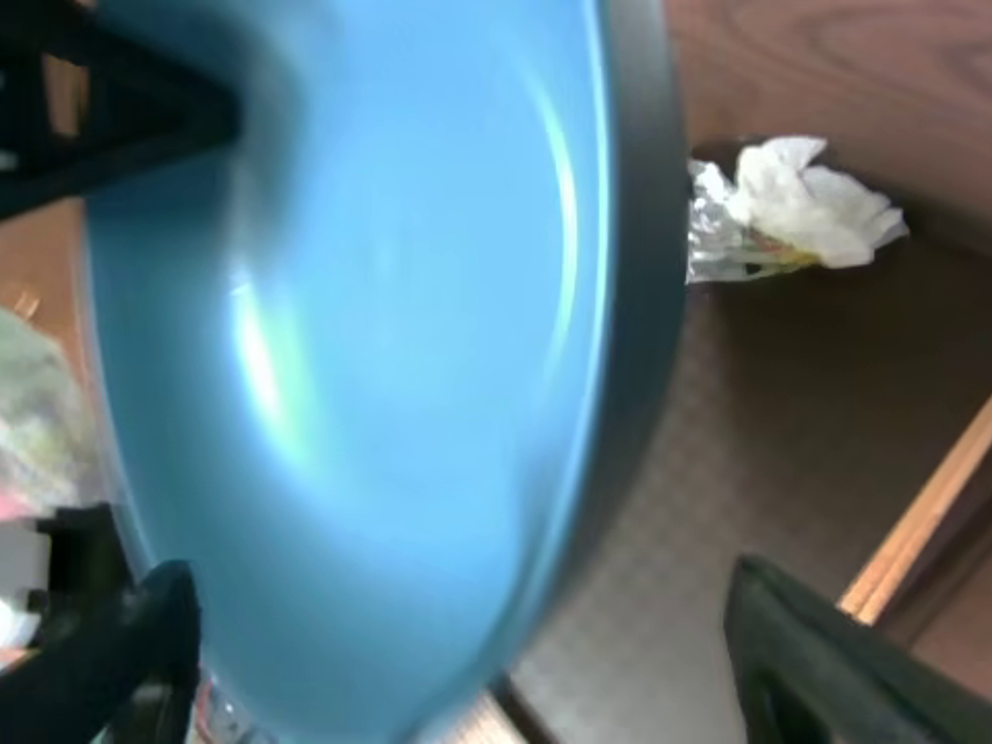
Relative to the end effector, the blue plate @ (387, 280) falls on the left.
Only counting the approach direction, the blue plate is forward of the fingertip plane by 0.088 meters.
